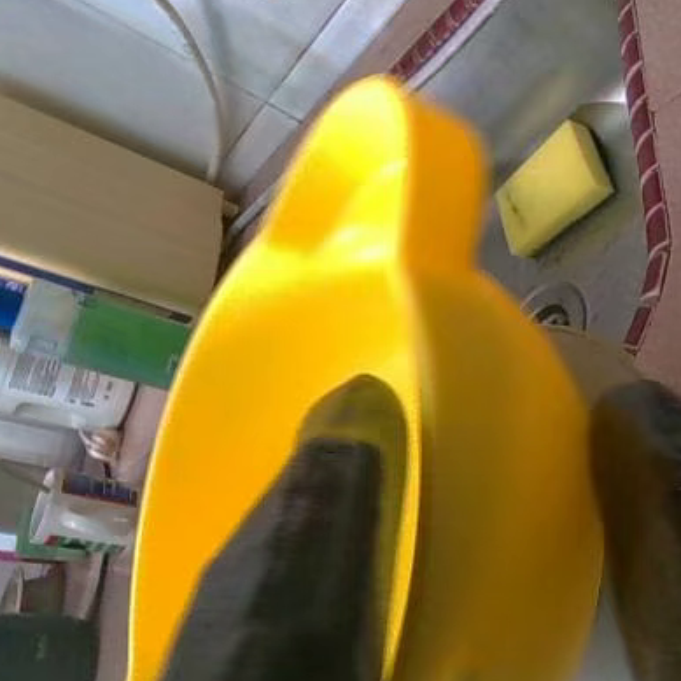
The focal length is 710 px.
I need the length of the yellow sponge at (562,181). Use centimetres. 9.9 cm
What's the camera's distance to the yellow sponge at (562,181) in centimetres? 53.8 cm
